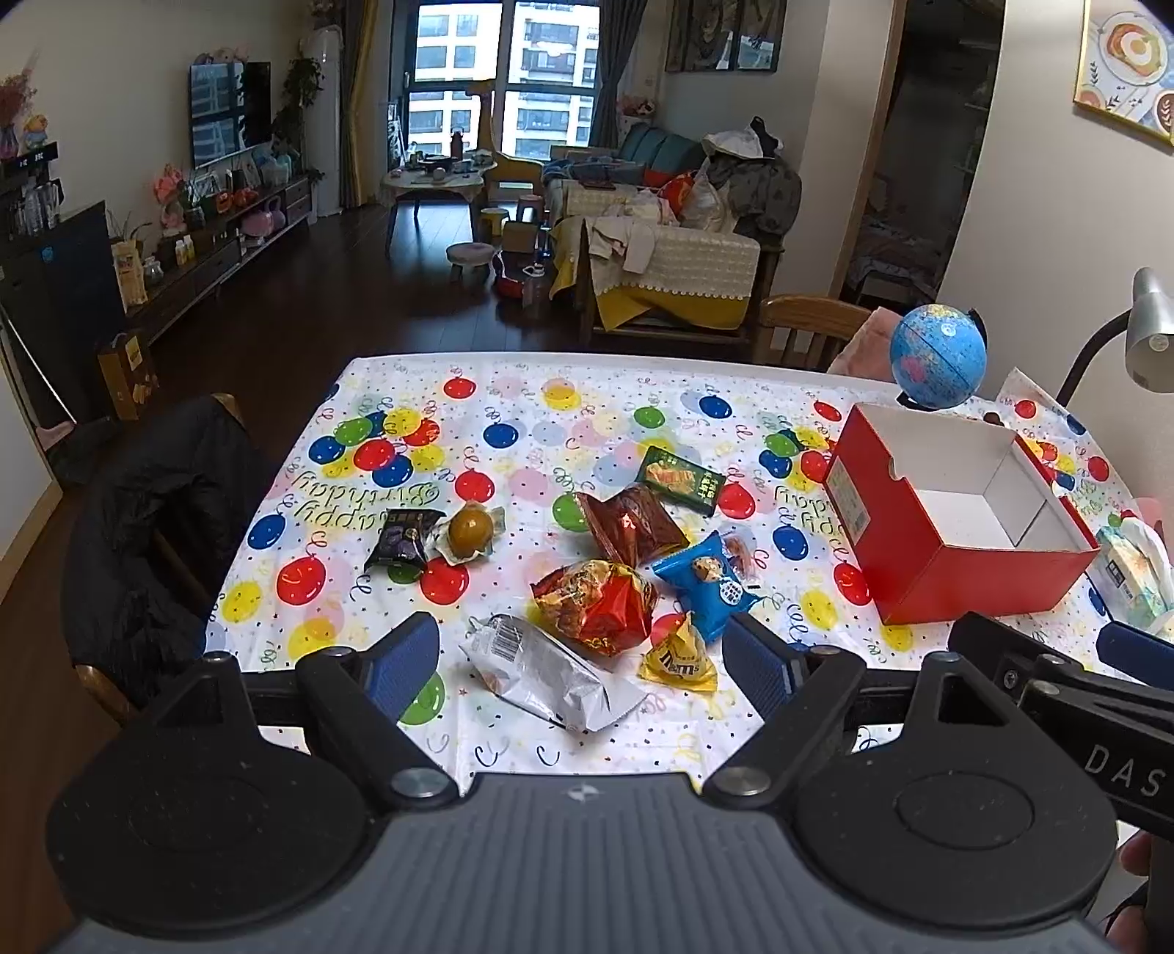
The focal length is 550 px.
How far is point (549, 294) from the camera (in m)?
2.216
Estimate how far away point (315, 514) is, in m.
0.482
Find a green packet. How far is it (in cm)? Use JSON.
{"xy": [670, 475], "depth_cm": 54.2}
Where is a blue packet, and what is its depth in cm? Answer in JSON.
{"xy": [698, 571], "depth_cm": 43.2}
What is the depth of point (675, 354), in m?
2.307
